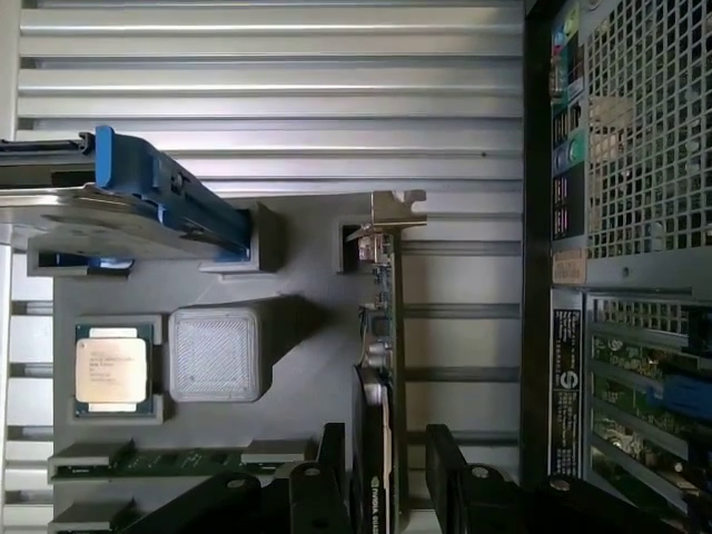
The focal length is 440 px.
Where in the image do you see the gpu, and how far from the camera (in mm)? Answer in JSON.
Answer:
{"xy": [382, 335], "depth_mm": 199}

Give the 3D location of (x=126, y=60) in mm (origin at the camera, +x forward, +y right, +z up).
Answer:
(282, -149, 138)

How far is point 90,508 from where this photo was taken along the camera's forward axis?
24.9 cm

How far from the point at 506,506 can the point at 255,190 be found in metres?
0.234

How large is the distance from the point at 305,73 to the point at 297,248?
0.113 meters

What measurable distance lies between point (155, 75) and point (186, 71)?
0.067ft

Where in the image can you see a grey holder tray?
(300, 323)

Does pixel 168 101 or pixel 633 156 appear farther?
pixel 168 101

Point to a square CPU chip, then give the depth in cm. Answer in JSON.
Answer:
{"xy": [110, 371], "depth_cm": 25.2}

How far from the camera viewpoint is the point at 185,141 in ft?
0.918

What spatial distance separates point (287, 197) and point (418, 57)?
12.3 centimetres

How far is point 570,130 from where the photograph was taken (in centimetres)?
23.3

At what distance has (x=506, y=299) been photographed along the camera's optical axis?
27.3 centimetres

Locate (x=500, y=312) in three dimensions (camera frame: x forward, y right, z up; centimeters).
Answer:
(27.3, 9.1, -2.5)

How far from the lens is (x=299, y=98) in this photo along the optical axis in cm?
27.9

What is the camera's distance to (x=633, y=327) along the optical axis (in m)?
0.209

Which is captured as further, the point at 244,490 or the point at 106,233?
the point at 106,233

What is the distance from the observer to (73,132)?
28.2cm

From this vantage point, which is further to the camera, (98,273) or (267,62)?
(267,62)

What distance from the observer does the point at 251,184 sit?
0.278 metres
